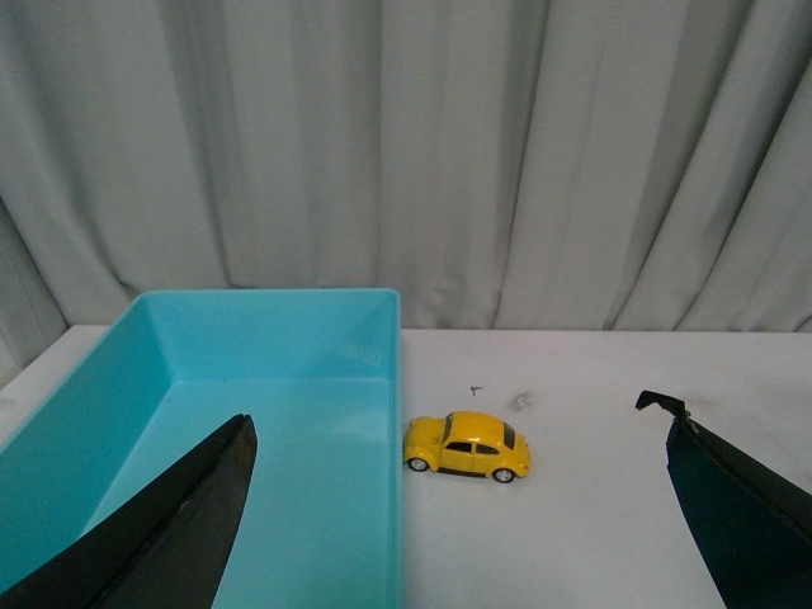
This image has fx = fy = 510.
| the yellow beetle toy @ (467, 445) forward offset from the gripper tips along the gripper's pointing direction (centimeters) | 22 |
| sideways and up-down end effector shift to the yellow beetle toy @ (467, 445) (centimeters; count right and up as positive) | [4, -22] |
